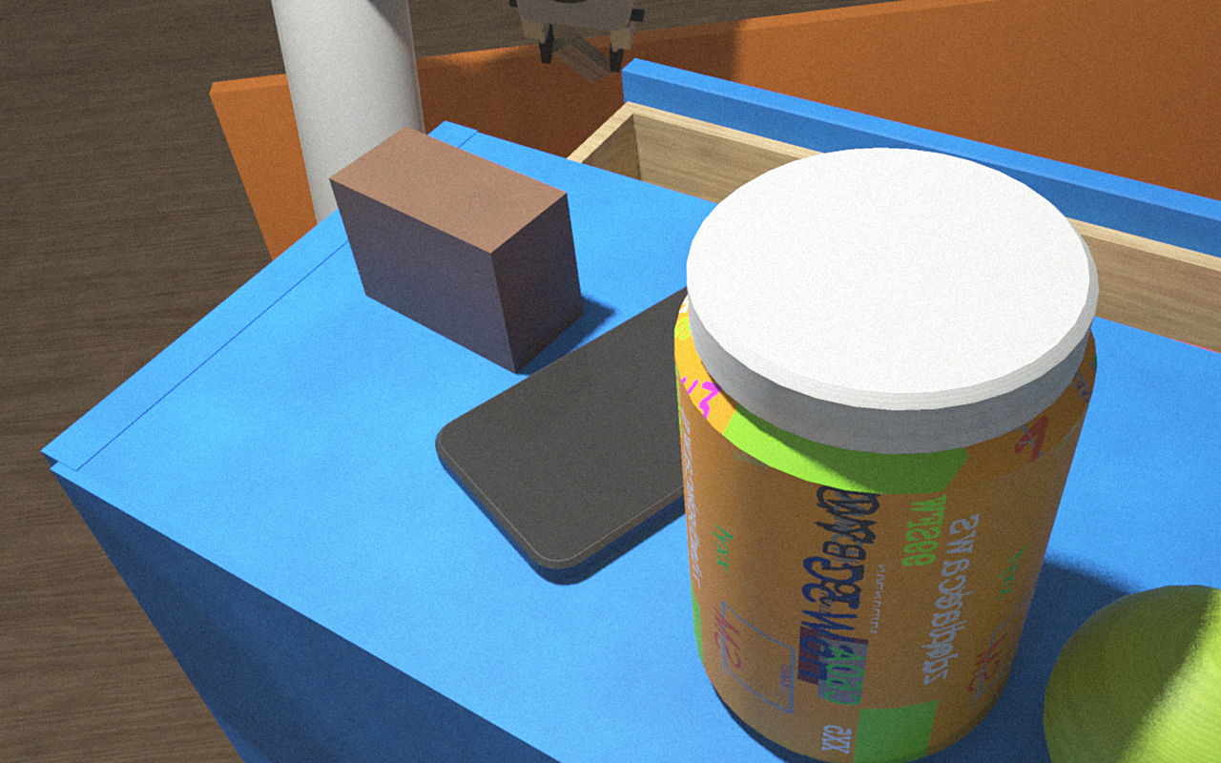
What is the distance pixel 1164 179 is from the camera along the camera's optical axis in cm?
120.1

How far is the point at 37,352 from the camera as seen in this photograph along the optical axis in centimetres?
240.7

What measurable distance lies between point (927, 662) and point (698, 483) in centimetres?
6.1

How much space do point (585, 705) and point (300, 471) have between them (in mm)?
125

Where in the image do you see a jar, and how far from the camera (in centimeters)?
(876, 442), 19.8 centimeters

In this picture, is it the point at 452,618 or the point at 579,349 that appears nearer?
the point at 452,618

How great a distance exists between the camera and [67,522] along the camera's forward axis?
81.41 inches

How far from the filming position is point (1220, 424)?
1.129 ft

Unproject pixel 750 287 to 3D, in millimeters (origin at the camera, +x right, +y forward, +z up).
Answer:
(26, 214, 17)

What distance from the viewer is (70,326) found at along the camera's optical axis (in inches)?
96.75

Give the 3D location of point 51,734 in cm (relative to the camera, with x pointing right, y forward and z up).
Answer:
(-85.2, 176.5, -53.9)

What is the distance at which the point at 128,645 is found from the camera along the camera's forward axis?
1.869 meters

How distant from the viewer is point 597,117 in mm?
1099

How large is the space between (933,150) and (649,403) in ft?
0.689

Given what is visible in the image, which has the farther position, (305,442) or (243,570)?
(305,442)

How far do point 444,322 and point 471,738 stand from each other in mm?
144

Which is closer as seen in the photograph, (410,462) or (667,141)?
(410,462)

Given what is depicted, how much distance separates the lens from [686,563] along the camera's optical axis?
1.070 feet
